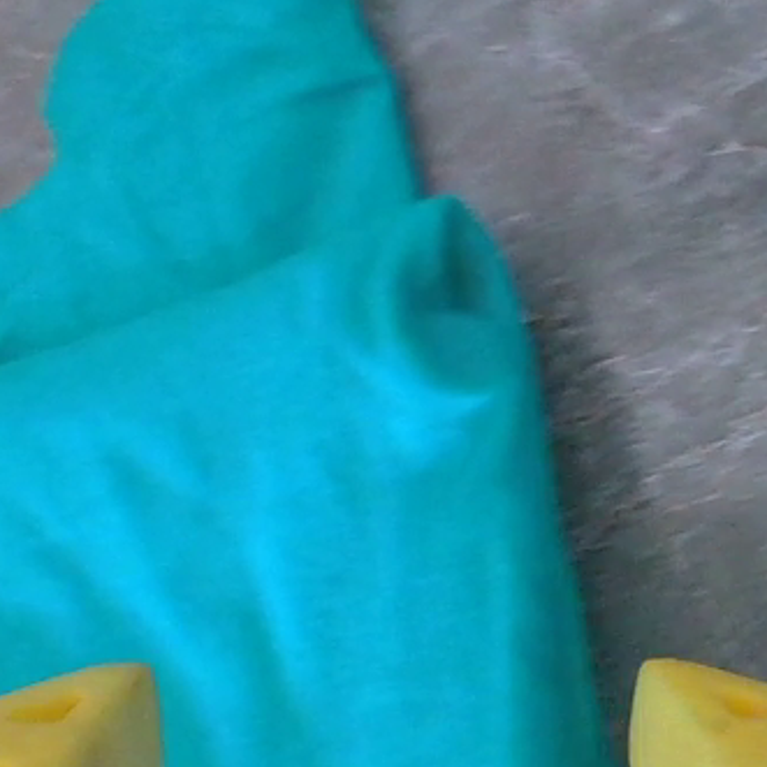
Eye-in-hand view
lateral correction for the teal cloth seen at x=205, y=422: left
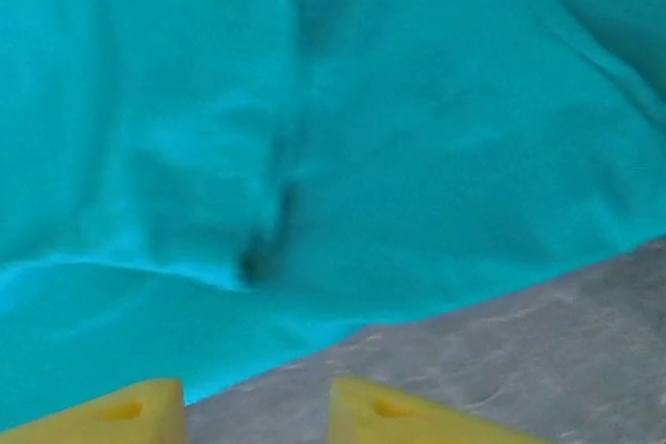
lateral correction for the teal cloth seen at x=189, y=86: left
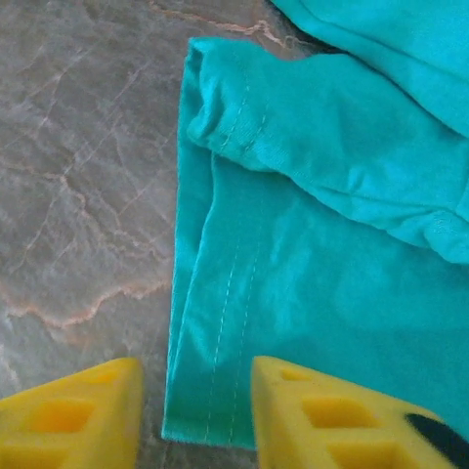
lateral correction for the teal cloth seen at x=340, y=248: right
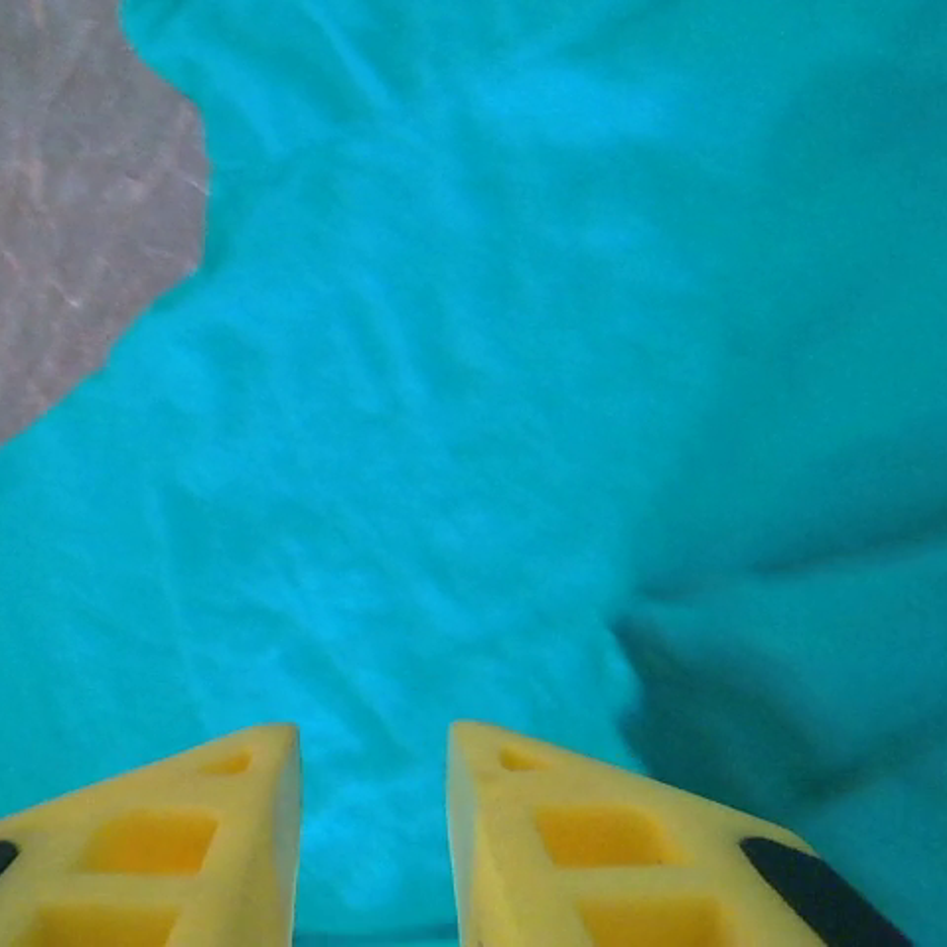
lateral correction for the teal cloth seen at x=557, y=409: right
